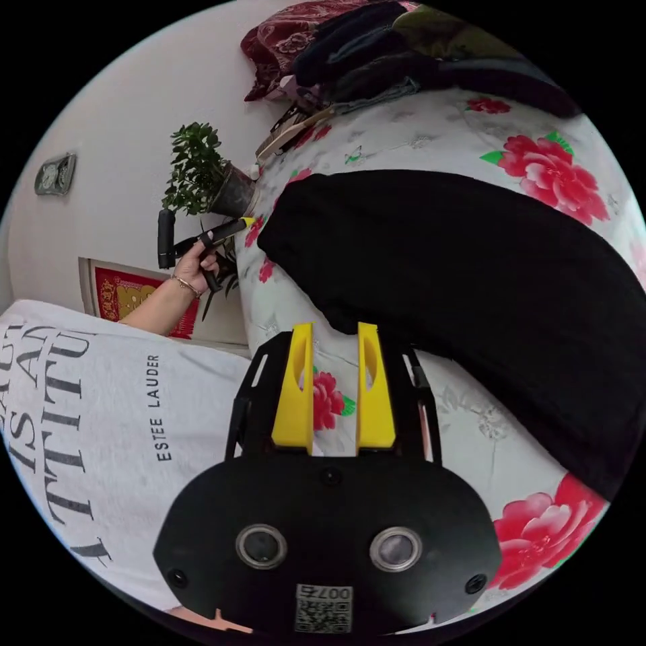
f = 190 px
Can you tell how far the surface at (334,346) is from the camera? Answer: 0.287 m
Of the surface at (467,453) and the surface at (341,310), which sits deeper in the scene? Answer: the surface at (341,310)
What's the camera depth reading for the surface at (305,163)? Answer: 0.466 m
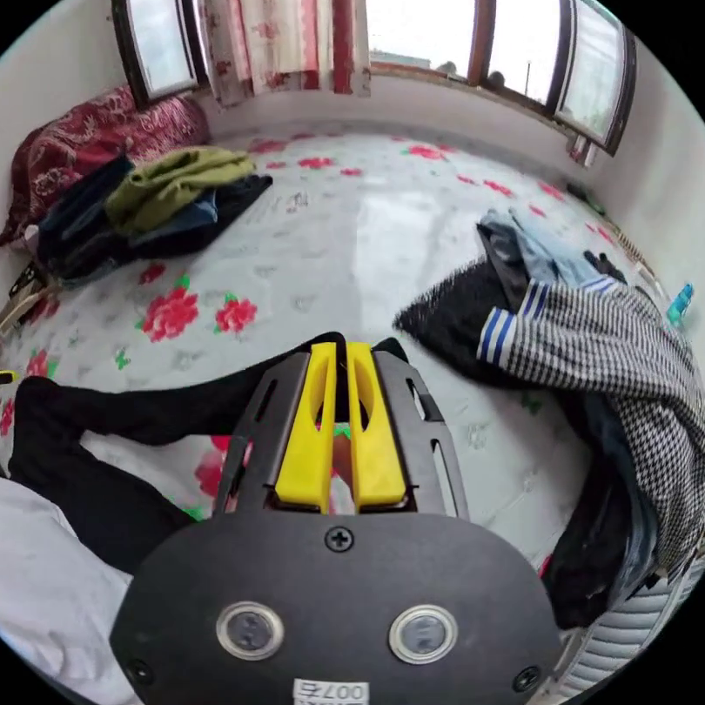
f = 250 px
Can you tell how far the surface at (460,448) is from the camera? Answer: 0.346 m
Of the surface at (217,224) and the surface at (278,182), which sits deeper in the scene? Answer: the surface at (278,182)
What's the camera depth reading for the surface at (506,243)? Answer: 0.553 m
